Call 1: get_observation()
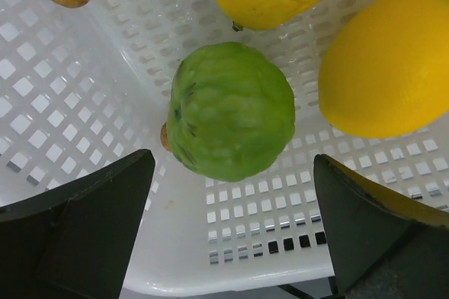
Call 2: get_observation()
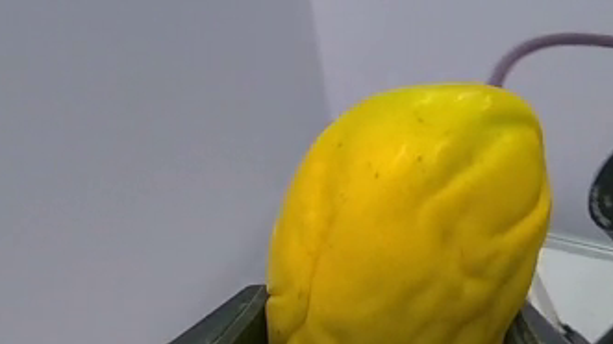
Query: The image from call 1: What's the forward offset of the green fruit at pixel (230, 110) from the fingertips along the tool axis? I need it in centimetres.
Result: Approximately 1.3 centimeters.
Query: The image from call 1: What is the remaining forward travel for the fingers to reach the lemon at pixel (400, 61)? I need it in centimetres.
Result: Looks like 2.7 centimeters.
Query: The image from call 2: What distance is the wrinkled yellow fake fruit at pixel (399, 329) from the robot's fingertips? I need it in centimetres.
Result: It measures 3.4 centimeters.
